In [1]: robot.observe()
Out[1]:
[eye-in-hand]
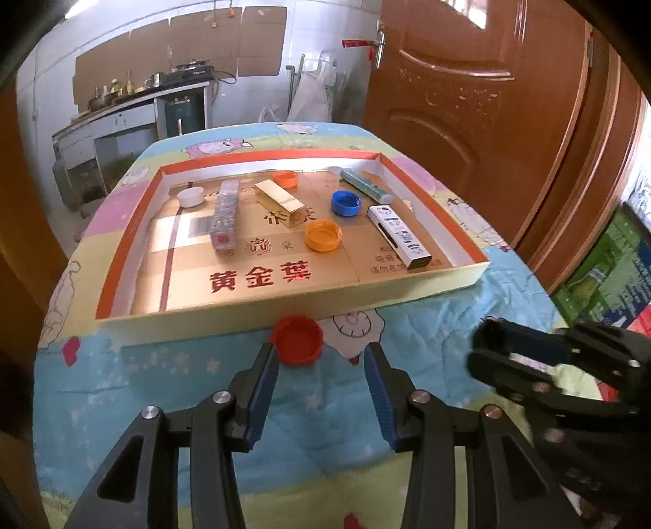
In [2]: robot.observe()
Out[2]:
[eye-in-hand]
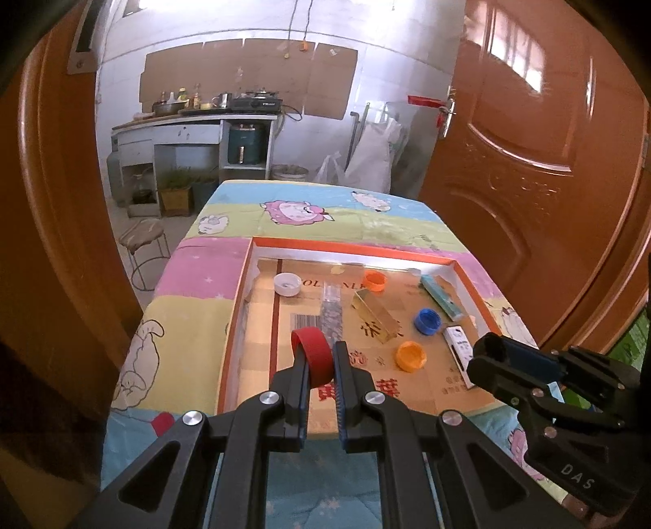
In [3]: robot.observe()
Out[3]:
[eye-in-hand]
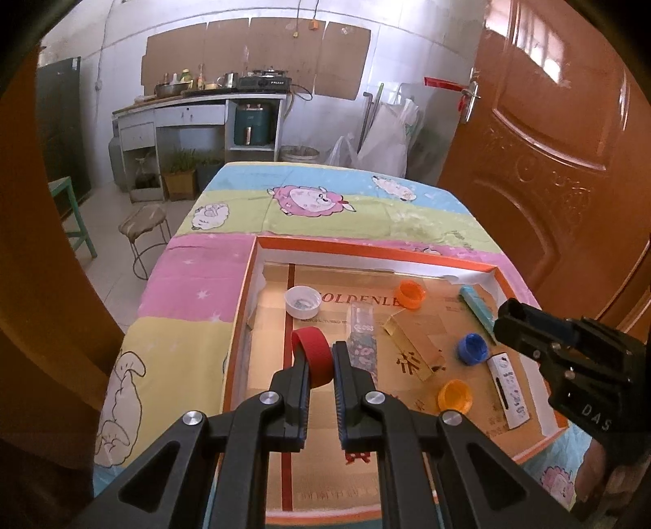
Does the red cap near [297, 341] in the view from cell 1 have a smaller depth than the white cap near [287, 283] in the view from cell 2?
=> yes
